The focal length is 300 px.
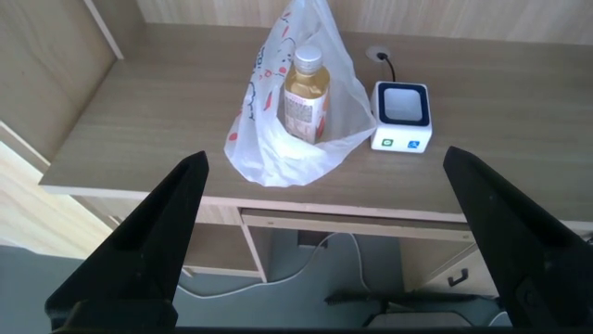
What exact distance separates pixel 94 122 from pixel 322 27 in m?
0.467

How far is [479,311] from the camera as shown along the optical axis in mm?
1067

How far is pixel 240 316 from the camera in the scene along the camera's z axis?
41.22 inches

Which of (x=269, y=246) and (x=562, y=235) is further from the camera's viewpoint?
(x=269, y=246)

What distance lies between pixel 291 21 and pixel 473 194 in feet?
1.513

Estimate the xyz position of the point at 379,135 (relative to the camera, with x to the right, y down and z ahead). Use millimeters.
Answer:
(145, -64, 515)

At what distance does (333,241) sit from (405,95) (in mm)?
766

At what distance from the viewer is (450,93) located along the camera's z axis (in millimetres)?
626

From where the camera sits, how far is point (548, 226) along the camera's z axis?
0.080 meters

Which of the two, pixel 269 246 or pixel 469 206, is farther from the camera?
pixel 269 246

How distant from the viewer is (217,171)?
51.8 centimetres

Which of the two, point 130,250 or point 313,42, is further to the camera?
point 313,42

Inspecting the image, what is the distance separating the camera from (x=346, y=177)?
0.511m

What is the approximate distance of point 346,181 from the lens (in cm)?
50.8

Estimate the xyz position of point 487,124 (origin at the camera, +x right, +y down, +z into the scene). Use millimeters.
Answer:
(372, -95, 579)

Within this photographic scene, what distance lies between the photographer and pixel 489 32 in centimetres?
71.0

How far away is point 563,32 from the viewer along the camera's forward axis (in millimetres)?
694

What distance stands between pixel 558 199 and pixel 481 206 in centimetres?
54.0

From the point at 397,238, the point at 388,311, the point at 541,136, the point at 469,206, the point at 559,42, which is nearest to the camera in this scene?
the point at 469,206

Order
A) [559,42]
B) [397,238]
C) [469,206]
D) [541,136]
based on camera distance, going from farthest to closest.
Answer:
[397,238] > [559,42] > [541,136] > [469,206]

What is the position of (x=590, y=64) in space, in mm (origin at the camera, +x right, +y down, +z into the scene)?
(669, -248, 680)

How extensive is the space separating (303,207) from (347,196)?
7.3cm

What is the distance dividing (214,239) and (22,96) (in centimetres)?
69.9
